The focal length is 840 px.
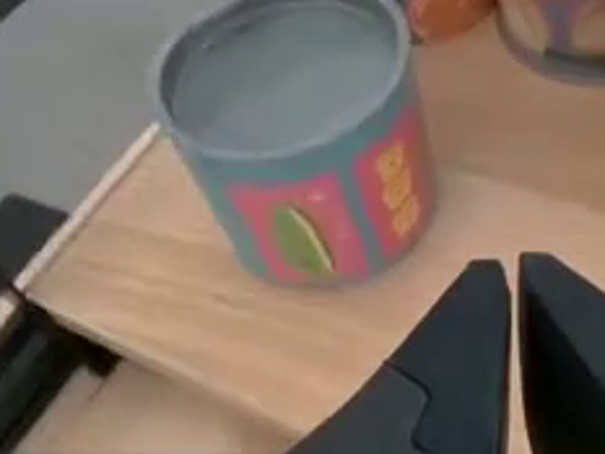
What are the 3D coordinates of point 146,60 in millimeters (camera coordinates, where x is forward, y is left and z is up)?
(1647, 291, 321)

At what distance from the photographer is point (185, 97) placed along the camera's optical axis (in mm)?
215

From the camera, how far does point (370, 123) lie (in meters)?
0.185

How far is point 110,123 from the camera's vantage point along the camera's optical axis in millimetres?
1565

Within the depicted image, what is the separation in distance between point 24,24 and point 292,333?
1.742 meters

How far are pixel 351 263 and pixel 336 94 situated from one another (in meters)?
0.046

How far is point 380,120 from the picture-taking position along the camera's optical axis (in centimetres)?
18.6

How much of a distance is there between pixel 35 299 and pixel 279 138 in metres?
0.099

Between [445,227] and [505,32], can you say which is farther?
[505,32]

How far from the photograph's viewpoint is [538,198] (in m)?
0.231

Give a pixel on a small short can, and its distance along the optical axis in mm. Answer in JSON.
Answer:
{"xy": [297, 138], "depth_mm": 204}

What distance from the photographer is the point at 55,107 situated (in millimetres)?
1629

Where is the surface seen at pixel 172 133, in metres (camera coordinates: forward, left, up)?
(0.197, 0.029, 0.022)

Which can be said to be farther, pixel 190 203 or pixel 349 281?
pixel 190 203

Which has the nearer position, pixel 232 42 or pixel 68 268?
pixel 232 42

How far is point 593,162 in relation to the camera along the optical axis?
23.3 centimetres

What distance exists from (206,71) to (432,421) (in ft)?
0.553

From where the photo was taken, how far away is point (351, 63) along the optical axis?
203mm
